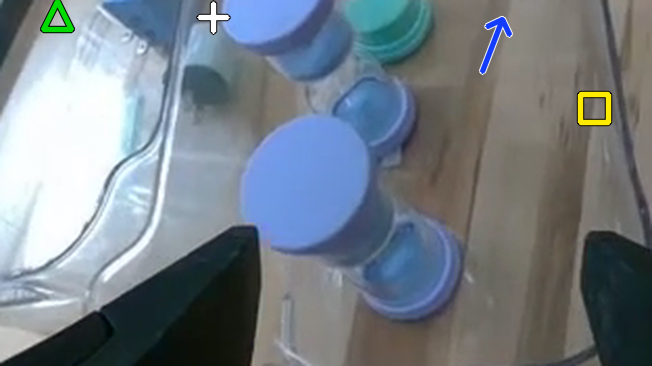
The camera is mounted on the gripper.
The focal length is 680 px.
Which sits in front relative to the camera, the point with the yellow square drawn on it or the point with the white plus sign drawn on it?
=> the point with the yellow square drawn on it
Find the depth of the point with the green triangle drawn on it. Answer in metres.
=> about 0.488 meters
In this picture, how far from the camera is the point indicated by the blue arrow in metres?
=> about 0.320 meters
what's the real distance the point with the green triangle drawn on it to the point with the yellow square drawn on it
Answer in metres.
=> about 0.382 meters
